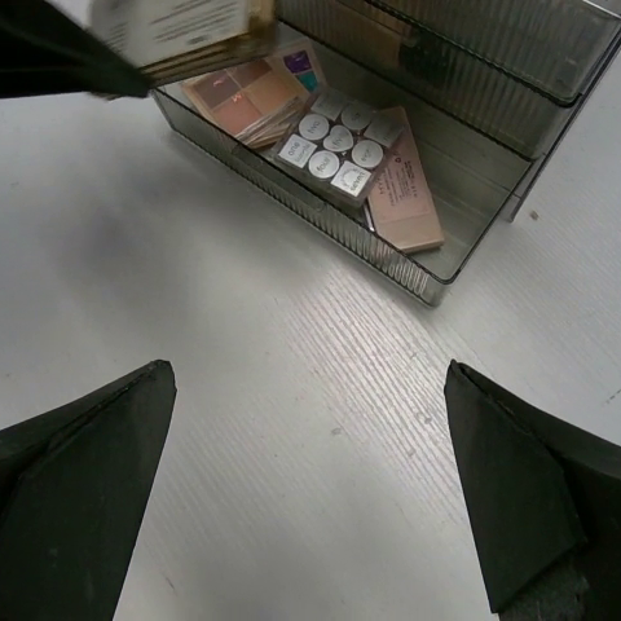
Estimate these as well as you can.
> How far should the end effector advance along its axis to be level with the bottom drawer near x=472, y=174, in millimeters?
221 mm
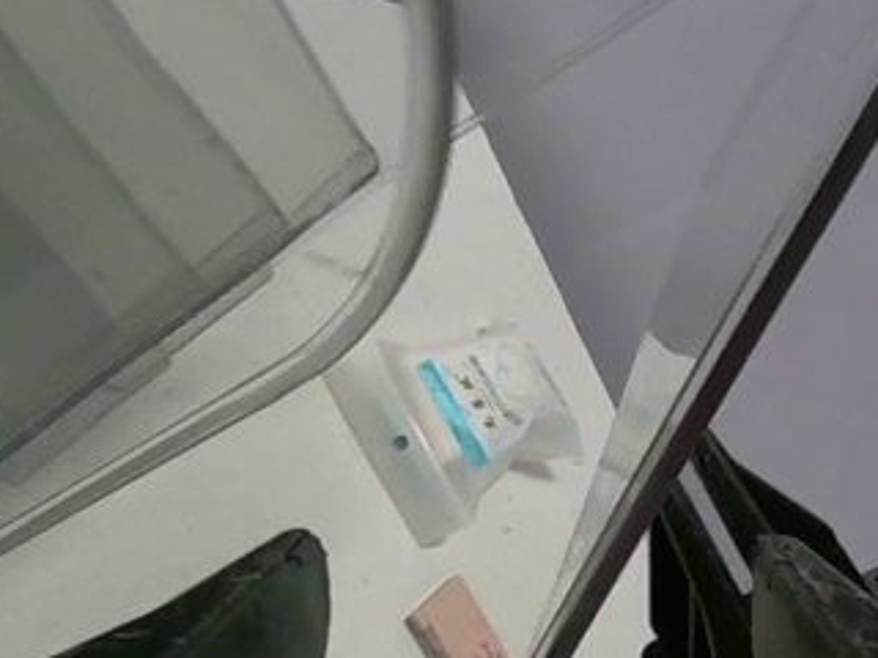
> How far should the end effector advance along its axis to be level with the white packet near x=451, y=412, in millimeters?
284 mm
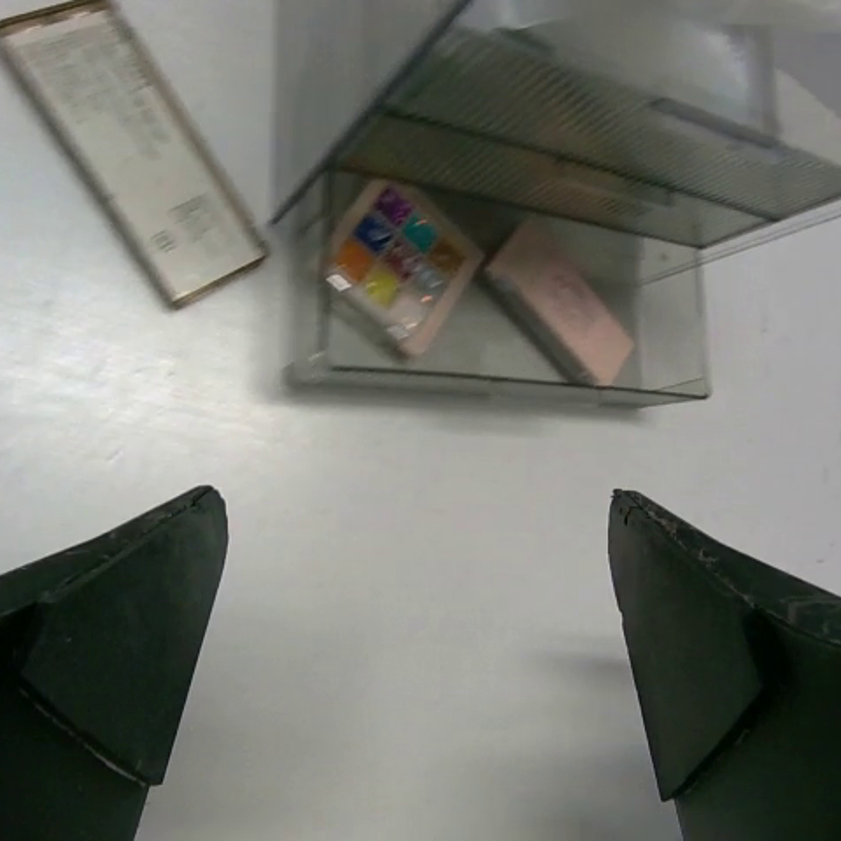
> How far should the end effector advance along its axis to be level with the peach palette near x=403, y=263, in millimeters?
204 mm
